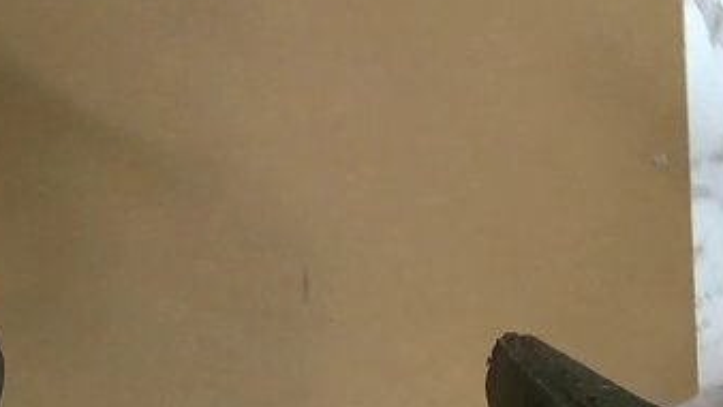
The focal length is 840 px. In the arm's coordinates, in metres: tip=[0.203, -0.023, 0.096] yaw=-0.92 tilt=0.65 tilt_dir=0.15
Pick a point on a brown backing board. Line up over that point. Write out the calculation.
Brown backing board: at (227, 63)
Going straight down, the gripper lands at: (151, 227)
Error right in the image ≈ 0.022 m
Error up in the image ≈ 0.042 m
Image right, in the arm's axes = (cos(yaw), sin(yaw)) = (cos(-0.92), sin(-0.92)) = (0.606, -0.796)
Image up, in the arm's axes = (-sin(yaw), cos(yaw)) = (0.796, 0.606)
Move = error right × image right + error up × image up = 0.022 × (0.606, -0.796) + 0.042 × (0.796, 0.606) = (0.047, 0.008) m
New position = tip + move = (0.203, -0.023) + (0.047, 0.008) = (0.250, -0.015) m
Length of the move = √(0.047² + 0.008²) = 0.048 m
Lined up to begin with (within 0.02 m)? 0.048 ≥ 0.02, so no
